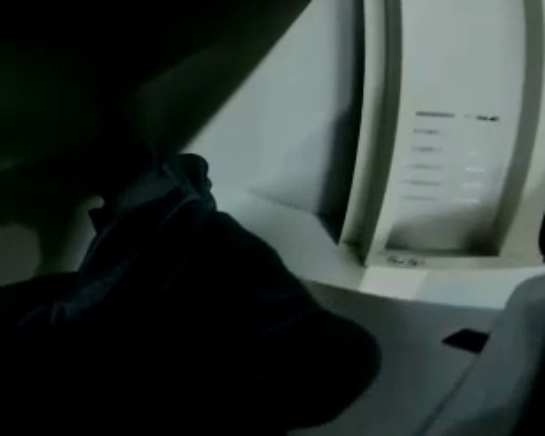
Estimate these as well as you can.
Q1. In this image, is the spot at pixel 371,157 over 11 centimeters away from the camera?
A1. yes

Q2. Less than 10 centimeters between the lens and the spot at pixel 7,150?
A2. no

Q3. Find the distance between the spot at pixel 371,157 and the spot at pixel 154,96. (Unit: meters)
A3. 0.247 meters

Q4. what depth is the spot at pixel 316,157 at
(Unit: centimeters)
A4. 23.1 centimeters

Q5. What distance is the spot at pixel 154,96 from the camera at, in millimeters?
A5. 276 millimeters

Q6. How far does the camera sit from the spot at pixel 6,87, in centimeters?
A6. 18.9 centimeters

